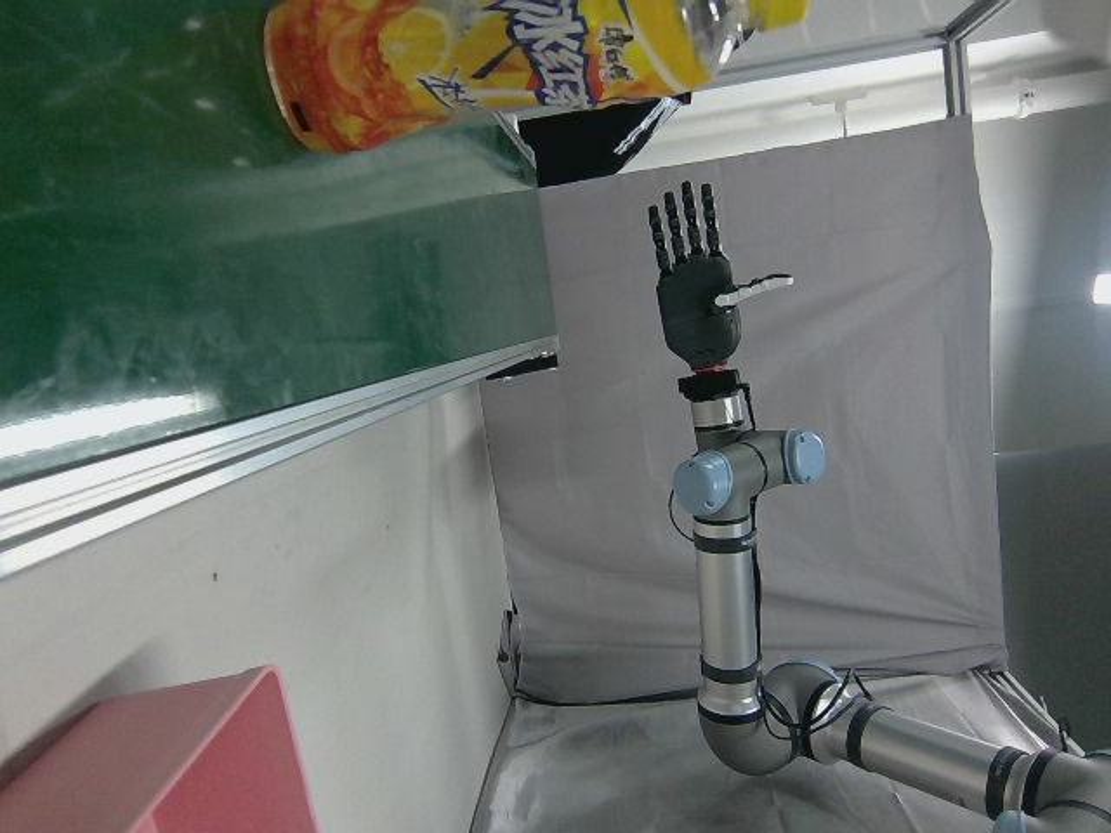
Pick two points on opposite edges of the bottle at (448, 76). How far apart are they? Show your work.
True size ≈ 18.5 cm
Opposite edges: (271, 76), (712, 76)
Size in pixels = 712 - 271 = 441 px
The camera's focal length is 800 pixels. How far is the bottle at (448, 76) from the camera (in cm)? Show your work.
Depth = focal length · true size / size in pixels = 800 · 18.5 / 441 = 33.6 cm
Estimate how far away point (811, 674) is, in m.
1.18
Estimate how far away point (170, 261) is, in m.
0.24
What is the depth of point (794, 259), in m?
1.43
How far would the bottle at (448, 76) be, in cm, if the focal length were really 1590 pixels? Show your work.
Depth = focal length · true size / size in pixels = 1590 · 18.5 / 441 = 66.7 cm
